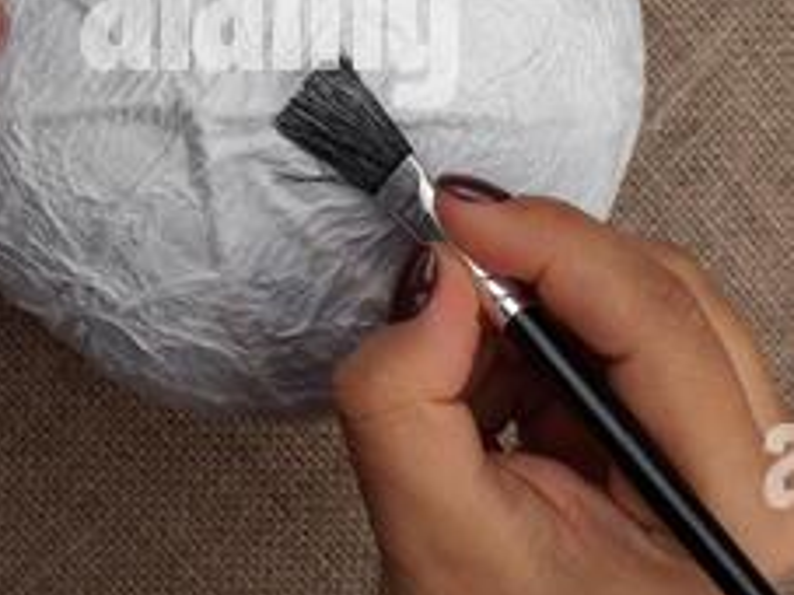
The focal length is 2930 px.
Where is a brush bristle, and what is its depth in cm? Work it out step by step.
Position in the image: (344, 127)
Opposite edges: (306, 82), (390, 176)
Size in pixels = √((390 − 306)² + (176 − 82)²) = 126 px
Actual size ≈ 2.6 cm
Depth = focal length × actual size / size in pixels = 2930 × 2.6 / 126 = 60.5 cm
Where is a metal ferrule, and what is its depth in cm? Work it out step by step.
Position in the image: (428, 229)
Opposite edges: (390, 176), (515, 316)
Size in pixels = √((515 − 390)² + (316 − 176)²) = 188 px
Actual size ≈ 3.9 cm
Depth = focal length × actual size / size in pixels = 2930 × 3.9 / 188 = 60.8 cm
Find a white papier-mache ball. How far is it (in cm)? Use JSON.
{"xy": [187, 127], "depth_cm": 59.9}
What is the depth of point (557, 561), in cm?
62.4
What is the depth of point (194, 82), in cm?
59.8
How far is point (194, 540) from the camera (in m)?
0.825
